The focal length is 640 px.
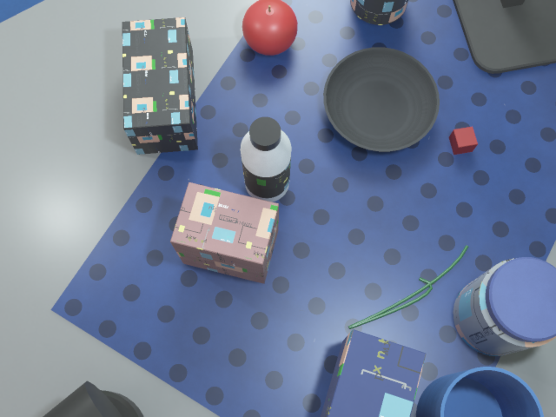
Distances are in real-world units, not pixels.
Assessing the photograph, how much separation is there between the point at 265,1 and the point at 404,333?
40.5cm

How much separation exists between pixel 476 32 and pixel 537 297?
1.186ft

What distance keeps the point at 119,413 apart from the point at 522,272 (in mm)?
394

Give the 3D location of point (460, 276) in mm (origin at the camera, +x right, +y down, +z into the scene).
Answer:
(200, 74, 703)

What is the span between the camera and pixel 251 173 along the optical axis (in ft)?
2.143

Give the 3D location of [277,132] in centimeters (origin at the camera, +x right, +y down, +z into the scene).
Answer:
(0.0, -7.2, 60.7)

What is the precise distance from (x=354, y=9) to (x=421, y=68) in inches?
4.64

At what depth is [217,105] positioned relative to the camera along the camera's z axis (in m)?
0.766

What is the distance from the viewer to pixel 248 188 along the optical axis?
0.713 meters

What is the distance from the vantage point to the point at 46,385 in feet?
2.189

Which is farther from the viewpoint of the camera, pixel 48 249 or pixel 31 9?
pixel 31 9

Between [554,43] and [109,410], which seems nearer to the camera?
[109,410]

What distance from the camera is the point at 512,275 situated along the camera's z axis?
58.3 centimetres

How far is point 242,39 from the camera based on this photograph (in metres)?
0.793

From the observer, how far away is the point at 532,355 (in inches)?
26.69

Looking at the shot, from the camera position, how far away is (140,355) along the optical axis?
2.217 ft

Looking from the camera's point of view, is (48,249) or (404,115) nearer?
(48,249)

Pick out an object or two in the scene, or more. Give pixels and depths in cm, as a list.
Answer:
- bowl (381,99): 76.4 cm
- box (159,86): 69.3 cm
- cube (463,140): 72.8 cm
- jar (508,307): 57.4 cm
